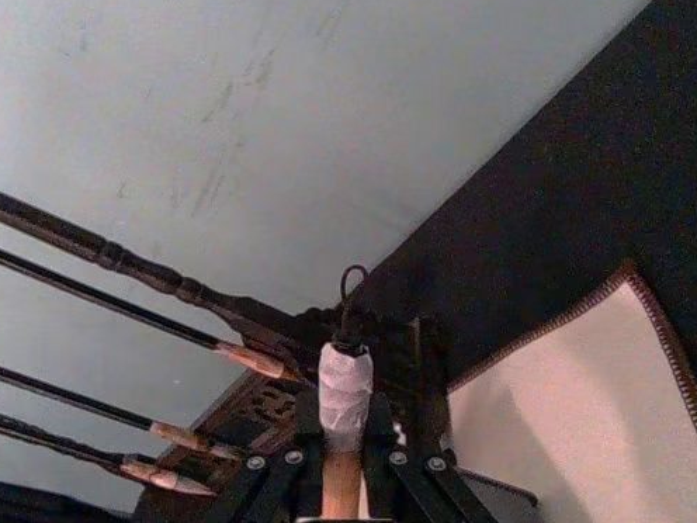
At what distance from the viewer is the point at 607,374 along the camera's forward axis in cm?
24.2

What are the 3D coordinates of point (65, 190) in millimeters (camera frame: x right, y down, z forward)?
(-235, -59, 443)

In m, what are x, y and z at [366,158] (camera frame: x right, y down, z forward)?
(0.013, -0.077, 0.409)

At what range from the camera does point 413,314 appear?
1.329ft

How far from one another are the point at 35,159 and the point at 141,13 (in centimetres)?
16.7

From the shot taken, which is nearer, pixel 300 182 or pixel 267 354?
pixel 267 354

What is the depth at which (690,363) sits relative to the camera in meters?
0.217

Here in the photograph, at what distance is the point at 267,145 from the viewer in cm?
40.3

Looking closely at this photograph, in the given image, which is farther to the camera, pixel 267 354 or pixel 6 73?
pixel 6 73

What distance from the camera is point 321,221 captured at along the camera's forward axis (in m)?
0.461

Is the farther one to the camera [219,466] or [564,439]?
[219,466]

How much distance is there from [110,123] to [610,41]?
33.7 centimetres

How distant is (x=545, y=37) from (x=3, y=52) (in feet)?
1.158

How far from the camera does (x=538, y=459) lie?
0.256m

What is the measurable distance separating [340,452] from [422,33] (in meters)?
0.272

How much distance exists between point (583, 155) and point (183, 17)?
25.2cm

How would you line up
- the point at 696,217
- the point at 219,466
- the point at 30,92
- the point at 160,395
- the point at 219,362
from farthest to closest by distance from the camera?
the point at 160,395 > the point at 219,362 > the point at 219,466 > the point at 30,92 > the point at 696,217

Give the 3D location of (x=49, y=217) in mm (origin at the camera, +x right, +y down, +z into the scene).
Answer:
(-137, -20, 244)

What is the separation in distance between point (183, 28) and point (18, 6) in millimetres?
105

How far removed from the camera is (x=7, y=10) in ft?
1.080

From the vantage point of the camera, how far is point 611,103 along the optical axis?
307 mm

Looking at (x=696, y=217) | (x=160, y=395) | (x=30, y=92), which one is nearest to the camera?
(x=696, y=217)

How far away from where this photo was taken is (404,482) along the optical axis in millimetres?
131
